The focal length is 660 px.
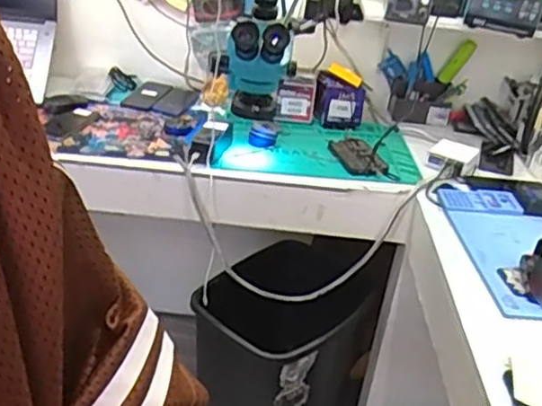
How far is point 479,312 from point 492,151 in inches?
22.11

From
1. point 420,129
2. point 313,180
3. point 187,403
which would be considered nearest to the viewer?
point 187,403

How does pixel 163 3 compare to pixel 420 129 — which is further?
pixel 420 129

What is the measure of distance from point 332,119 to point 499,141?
1.275 feet

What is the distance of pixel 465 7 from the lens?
1408 mm

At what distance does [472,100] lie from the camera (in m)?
1.70

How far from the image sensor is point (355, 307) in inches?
56.16

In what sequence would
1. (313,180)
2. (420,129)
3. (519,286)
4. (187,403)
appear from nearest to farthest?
(187,403) < (519,286) < (313,180) < (420,129)

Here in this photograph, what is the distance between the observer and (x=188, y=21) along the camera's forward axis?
146.4cm

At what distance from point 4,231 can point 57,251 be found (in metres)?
0.02

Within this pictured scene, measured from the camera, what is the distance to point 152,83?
1593 mm

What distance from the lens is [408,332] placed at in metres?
1.45

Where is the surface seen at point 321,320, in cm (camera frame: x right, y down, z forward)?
(10.7, 25.1, 142.8)

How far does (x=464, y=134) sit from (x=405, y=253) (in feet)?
1.32

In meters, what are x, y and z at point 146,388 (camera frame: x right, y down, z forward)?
(-0.054, 0.080, 0.284)

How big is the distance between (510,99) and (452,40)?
30.4 cm

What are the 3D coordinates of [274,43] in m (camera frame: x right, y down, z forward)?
(0.006, -0.270, 1.125)

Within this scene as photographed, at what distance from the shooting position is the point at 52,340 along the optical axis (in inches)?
9.23

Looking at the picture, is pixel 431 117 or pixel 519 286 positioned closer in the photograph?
pixel 519 286

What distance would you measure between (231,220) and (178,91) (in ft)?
1.31

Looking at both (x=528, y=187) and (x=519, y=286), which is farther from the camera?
(x=528, y=187)

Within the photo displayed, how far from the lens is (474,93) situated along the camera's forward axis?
1.71m

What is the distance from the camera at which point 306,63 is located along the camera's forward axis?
151.2 centimetres
